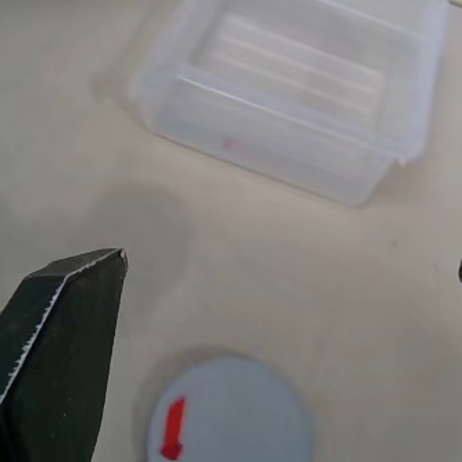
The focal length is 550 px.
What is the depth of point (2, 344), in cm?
6.4
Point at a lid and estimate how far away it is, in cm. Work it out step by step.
Pixel: (226, 432)
Endpoints: (151, 413), (313, 440)
Apparent size = sqrt((313 - 151)^2 + (440 - 413)^2) = 164 px
Real size ≈ 5.2 cm
Distance = focal length * real size / apparent size = 550 * 5.2 / 164 = 17.4 cm
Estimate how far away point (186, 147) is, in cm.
23.1
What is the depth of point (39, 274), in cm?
7.7
